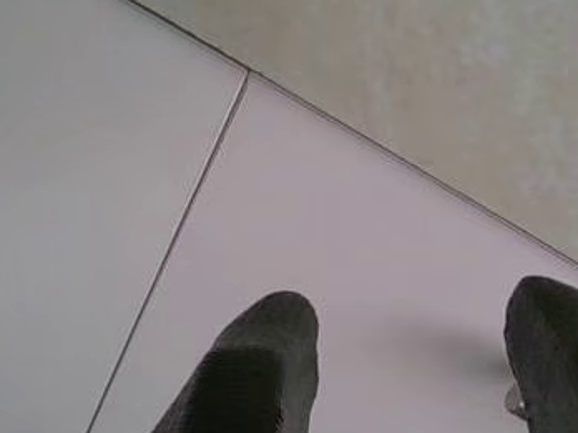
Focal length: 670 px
Which would the camera see as farther away: the spot at [309, 85] or the spot at [175, 279]?

the spot at [175, 279]

Which would the camera see as farther away: the spot at [105, 427] or the spot at [532, 352]?

the spot at [105, 427]

Which would the camera see as farther away: the spot at [497, 120] or the spot at [50, 427]?

the spot at [50, 427]

Give an estimate of the distance between the spot at [105, 427] and the spot at [532, 352]. Answer in millimetres.

about 327 mm

